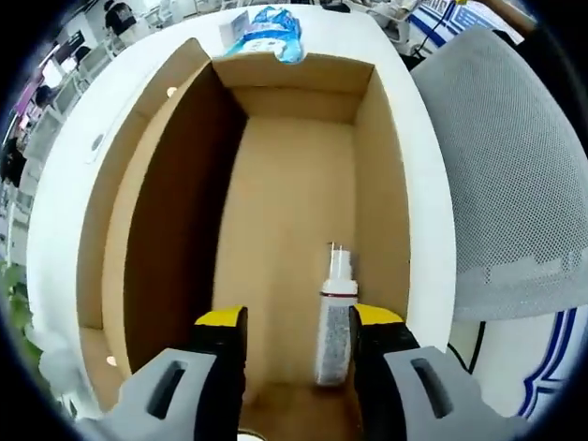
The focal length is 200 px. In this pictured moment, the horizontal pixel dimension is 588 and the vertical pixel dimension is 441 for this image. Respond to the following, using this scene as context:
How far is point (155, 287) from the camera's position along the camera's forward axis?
104 millimetres

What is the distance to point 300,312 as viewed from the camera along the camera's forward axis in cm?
15.8

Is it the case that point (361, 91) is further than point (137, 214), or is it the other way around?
point (361, 91)

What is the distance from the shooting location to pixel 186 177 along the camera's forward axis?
13.7 cm

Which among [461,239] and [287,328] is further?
[461,239]

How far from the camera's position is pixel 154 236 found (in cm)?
10.6

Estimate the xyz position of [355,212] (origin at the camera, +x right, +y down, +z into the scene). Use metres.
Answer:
(0.058, -0.008, 0.181)

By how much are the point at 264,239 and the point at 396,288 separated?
4.61 inches

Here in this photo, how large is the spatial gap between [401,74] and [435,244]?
312 mm

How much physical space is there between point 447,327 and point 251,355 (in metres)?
0.215

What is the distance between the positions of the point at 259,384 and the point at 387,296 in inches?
5.70

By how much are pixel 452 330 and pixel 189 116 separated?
13.72 inches

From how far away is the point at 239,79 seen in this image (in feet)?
0.487

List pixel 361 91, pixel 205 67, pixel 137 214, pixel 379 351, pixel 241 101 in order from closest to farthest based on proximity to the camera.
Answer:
pixel 379 351 → pixel 137 214 → pixel 205 67 → pixel 361 91 → pixel 241 101

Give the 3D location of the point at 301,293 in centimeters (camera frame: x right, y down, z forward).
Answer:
(0.6, 6.3, 16.3)

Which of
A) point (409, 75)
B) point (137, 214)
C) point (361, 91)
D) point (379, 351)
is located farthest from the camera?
point (409, 75)

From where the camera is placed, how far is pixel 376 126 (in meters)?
0.133

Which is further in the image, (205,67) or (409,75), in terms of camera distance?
(409,75)

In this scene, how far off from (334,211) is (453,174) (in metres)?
0.198

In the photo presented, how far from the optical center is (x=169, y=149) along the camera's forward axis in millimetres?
112

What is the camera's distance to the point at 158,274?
108 millimetres

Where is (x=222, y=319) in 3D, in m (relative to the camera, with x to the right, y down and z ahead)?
(-0.037, 0.050, 0.087)

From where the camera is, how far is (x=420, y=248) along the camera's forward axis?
0.572ft
